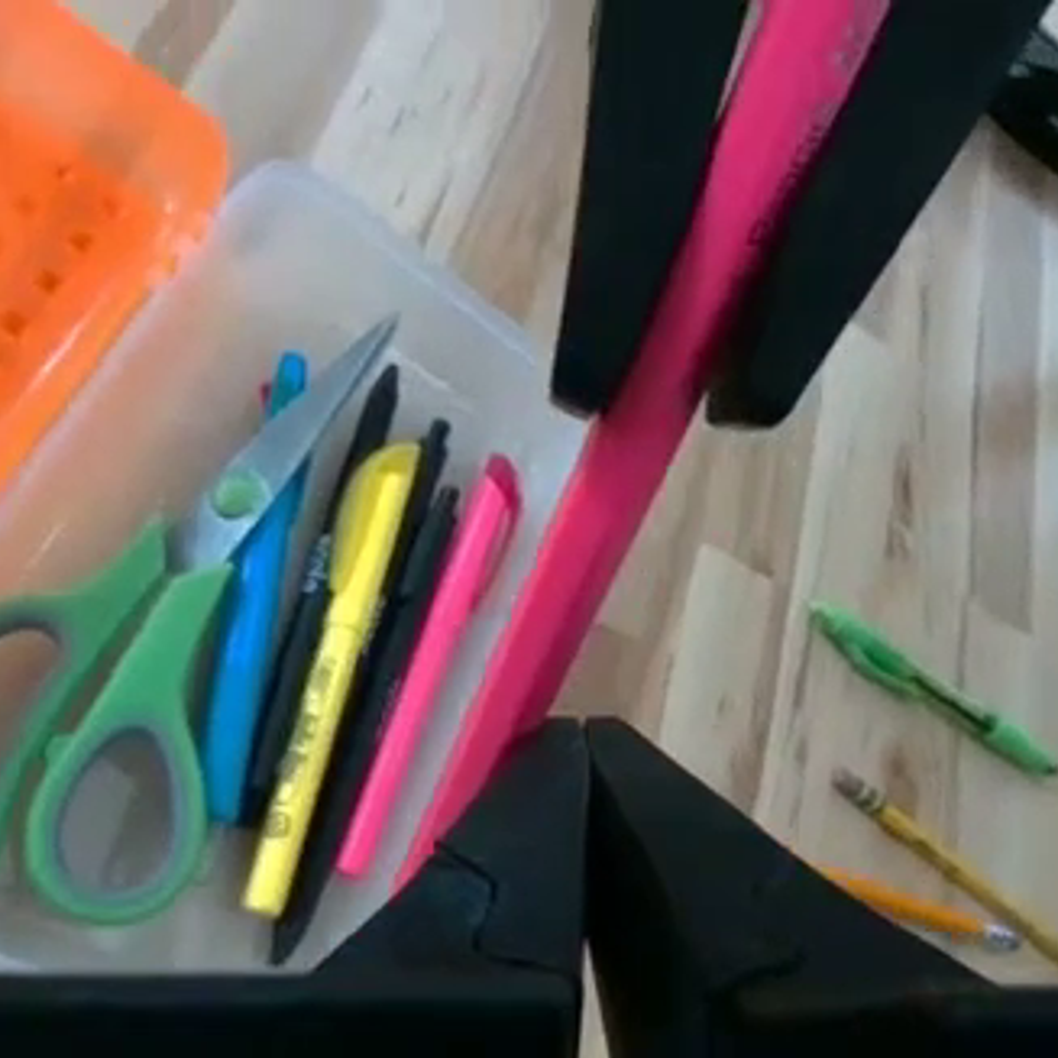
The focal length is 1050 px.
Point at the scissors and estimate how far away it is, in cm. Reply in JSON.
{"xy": [143, 603], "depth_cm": 25.9}
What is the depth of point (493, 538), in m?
0.323
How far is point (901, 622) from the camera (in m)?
0.415
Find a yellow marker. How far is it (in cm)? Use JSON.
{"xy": [373, 499], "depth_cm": 29.8}
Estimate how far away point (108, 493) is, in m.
0.270
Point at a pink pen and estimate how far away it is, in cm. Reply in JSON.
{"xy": [490, 519], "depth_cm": 32.2}
